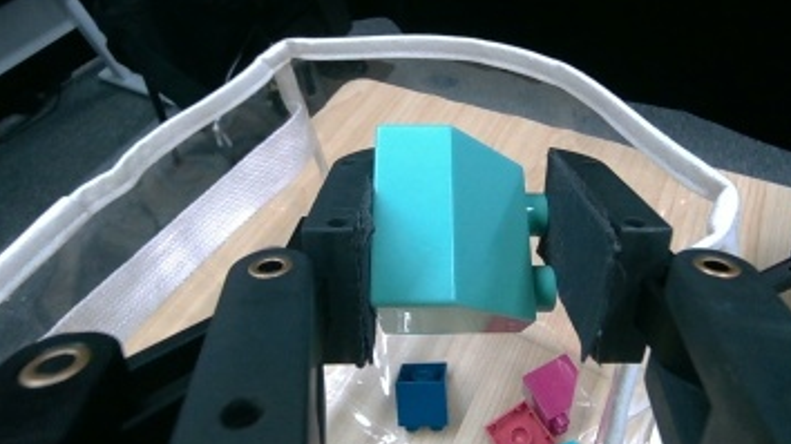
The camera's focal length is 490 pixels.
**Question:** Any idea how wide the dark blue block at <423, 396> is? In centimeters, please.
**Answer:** approximately 3.1 cm

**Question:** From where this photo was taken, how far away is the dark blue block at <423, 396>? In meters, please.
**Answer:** approximately 0.303 m

